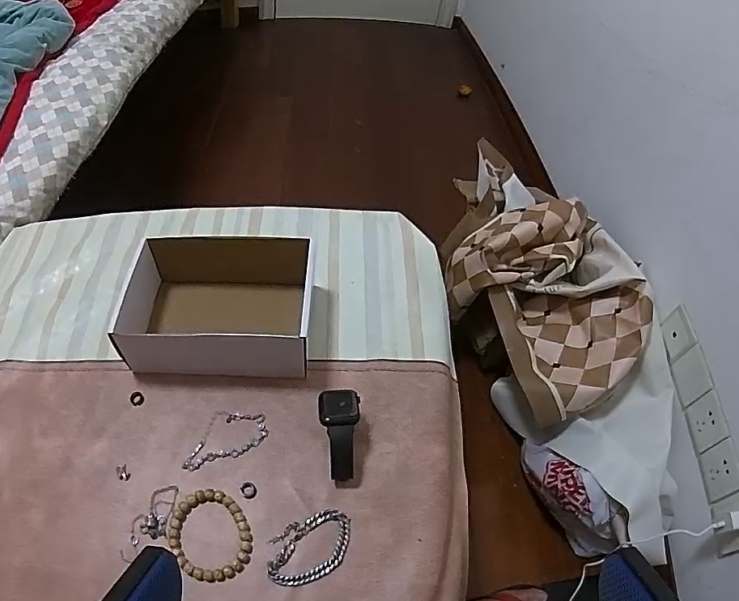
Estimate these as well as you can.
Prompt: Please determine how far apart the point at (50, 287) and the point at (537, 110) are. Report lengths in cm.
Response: About 139.1 cm.

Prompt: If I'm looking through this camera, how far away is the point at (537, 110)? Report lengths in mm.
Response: The camera is 1418 mm from the point at (537, 110).

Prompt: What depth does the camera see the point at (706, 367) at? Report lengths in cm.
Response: About 69.2 cm.

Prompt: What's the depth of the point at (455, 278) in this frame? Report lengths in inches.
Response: Its depth is about 35.2 in.

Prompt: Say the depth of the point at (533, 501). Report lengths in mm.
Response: It's roughly 833 mm from the lens.

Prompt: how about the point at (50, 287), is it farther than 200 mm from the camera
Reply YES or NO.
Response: YES

